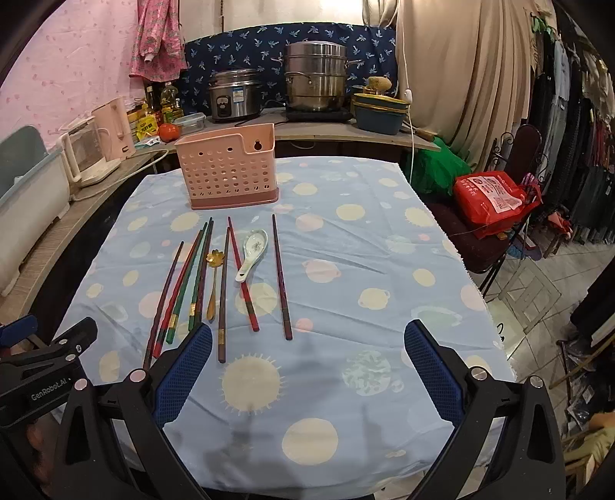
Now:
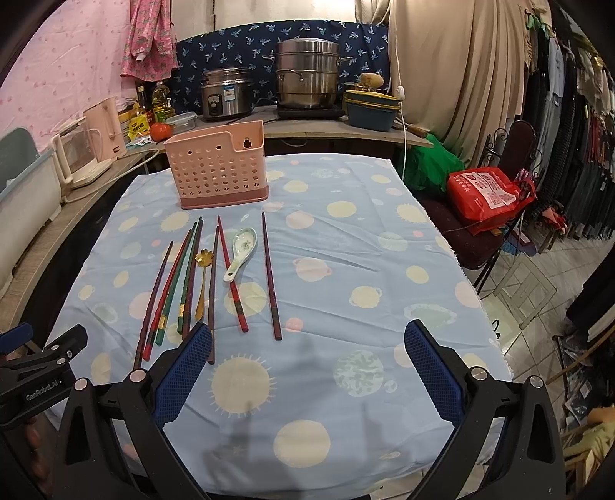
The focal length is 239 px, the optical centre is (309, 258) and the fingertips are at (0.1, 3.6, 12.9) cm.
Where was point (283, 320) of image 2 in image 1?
[294, 320]
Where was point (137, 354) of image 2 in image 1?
[147, 352]
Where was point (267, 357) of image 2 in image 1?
[277, 356]
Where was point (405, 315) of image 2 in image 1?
[412, 317]
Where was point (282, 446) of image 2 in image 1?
[290, 444]
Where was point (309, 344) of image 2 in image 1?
[318, 344]
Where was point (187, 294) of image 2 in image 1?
[198, 293]
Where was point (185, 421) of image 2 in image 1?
[195, 419]
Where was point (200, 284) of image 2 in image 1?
[211, 283]
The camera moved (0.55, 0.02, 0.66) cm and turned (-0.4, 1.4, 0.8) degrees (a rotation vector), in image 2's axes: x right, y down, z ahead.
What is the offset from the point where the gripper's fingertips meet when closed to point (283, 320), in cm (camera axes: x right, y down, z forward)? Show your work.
Same point in image 1: (294, 320)
Lens distortion: small
Corrected for the turn = (294, 320) rotated by (0.4, -1.4, -0.8) degrees = (289, 319)
Shift in x = 289 - 283 = 6 px, too small to triangulate
Depth by eye: about 26.2 cm
Right of the camera = (x - centre x) * depth / focal length = (283 - 309) * 26.2 / 239 = -2.9 cm
Down from the camera = (y - centre y) * depth / focal length = (320 - 258) * 26.2 / 239 = 6.8 cm
Offset = (right, down, depth) - fingertips = (-2.9, 6.8, 26.2) - (0.1, 3.6, 12.9) = (-3.0, 3.2, 13.3) cm
Between the fingers? no
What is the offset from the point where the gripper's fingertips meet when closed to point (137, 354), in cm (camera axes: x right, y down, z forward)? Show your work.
Same point in image 1: (147, 352)
Lens distortion: too large to triangulate
Depth by eye: about 21.6 cm
Right of the camera: about -20.9 cm
Down from the camera: about 11.5 cm
Offset = (right, down, depth) - fingertips = (-20.9, 11.5, 21.6) - (0.1, 3.6, 12.9) = (-21.0, 7.9, 8.7) cm
Between the fingers? no
